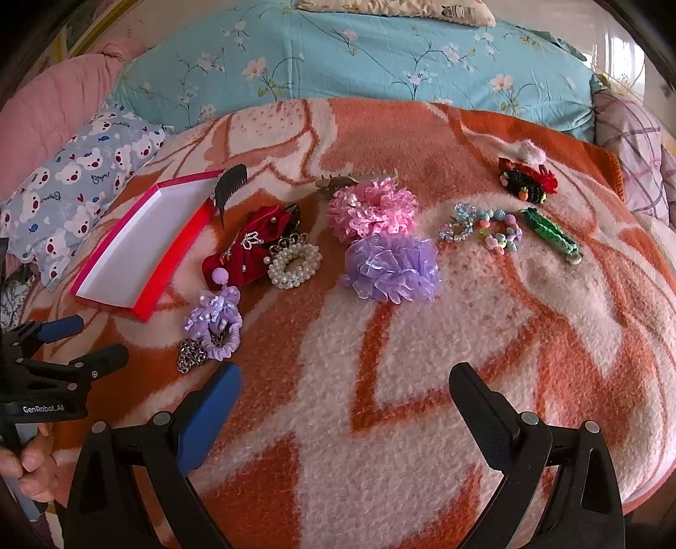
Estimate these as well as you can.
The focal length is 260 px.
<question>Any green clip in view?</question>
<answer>Yes.</answer>
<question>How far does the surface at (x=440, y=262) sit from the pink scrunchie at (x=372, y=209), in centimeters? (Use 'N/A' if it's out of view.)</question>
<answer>7.8</answer>
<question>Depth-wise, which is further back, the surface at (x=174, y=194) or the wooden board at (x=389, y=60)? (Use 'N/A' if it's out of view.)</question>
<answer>N/A</answer>
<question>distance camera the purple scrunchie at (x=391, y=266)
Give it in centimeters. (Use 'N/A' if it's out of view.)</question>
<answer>17.0</answer>
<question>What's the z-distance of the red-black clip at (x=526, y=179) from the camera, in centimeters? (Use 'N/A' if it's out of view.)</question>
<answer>26.7</answer>
